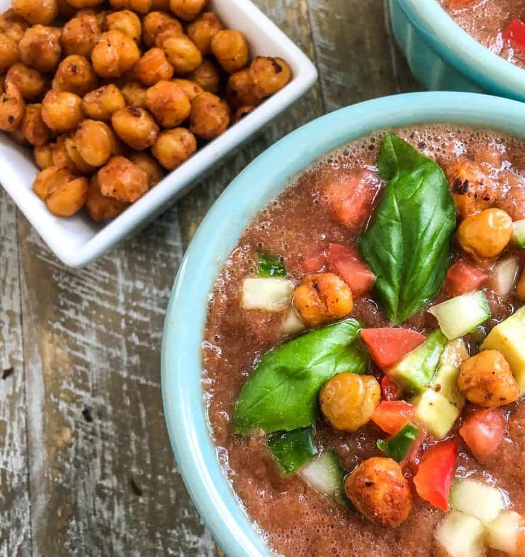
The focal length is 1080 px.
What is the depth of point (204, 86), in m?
0.241
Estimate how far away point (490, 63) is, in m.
0.200
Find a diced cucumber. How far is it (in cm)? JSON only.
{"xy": [462, 314], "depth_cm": 19.4}
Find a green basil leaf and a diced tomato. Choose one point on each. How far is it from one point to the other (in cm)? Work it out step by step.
Green basil leaf: pixel (410, 231), depth ≈ 19.7 cm
Diced tomato: pixel (437, 473), depth ≈ 19.1 cm
Difference across the image ≈ 4.3 cm
Depth difference = 19.7 - 19.1 = 0.6 cm
Straight-line distance = sqrt(difference across the image^2 + depth difference^2) = sqrt(4.3^2 + 0.6^2) = 4.3 cm
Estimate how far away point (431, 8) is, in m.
0.203
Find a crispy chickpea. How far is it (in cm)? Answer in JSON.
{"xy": [380, 492], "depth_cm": 18.6}
